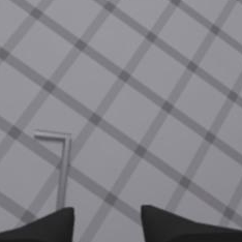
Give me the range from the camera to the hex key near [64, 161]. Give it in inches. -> 6.5 in.
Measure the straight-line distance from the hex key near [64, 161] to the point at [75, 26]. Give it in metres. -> 0.067 m.
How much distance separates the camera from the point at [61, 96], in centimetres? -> 17.3 cm.
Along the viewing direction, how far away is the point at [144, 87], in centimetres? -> 18.4 cm.
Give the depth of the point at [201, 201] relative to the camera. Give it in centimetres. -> 18.2 cm.
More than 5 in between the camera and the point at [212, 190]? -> Yes.
